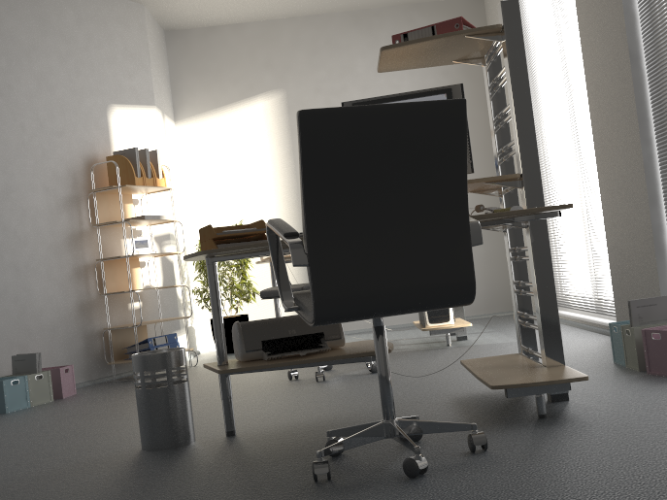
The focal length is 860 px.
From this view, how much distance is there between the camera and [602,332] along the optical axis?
5361 mm

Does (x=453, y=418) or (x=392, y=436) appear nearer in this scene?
(x=392, y=436)

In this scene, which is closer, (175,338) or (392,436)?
(392,436)

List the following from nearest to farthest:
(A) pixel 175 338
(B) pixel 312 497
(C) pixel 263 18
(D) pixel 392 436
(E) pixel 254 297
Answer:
1. (B) pixel 312 497
2. (D) pixel 392 436
3. (A) pixel 175 338
4. (E) pixel 254 297
5. (C) pixel 263 18

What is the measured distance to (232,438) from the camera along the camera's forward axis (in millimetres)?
3383

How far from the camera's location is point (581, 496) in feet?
6.67

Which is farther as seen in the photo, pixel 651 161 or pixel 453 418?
pixel 651 161

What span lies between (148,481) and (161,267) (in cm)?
436

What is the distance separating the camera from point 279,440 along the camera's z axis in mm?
3222

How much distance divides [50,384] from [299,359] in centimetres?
273

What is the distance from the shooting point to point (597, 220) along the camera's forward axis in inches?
232

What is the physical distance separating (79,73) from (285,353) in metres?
3.85

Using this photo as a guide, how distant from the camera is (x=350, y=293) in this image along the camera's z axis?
2.42m

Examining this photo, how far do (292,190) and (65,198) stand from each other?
2356mm

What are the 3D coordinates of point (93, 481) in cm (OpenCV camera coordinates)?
(-80, 77, 292)

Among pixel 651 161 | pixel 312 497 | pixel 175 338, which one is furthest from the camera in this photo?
pixel 175 338

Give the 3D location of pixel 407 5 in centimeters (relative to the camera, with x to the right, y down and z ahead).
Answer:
(69, -229, 801)

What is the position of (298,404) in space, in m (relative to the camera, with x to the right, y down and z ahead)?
(-0.16, 0.72, 4.05)

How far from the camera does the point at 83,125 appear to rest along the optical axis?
6445mm

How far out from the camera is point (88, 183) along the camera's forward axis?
643 cm

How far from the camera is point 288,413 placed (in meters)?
3.83

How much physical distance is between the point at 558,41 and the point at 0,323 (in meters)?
4.19

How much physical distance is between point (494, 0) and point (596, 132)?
9.46 feet
